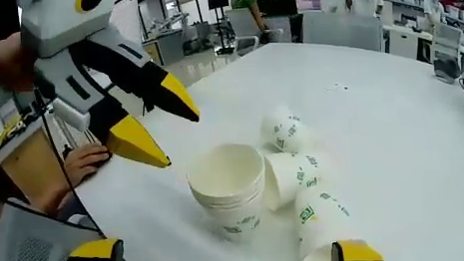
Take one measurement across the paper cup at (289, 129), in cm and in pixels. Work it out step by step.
Actual span ≈ 5.8 cm
Opposite edges: (272, 144), (301, 120)
Span in the image = √((301 − 272)² + (144 − 120)²) = 38 px
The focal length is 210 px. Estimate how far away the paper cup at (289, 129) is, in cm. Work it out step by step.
Distance from the camera = focal length × actual span / span in the image = 210 × 5.8 / 38 = 32.1 cm
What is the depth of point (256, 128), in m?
0.425
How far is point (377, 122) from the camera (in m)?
0.357
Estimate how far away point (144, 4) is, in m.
4.555
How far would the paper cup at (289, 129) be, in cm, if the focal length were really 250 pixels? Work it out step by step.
Distance from the camera = focal length × actual span / span in the image = 250 × 5.8 / 38 = 38.2 cm
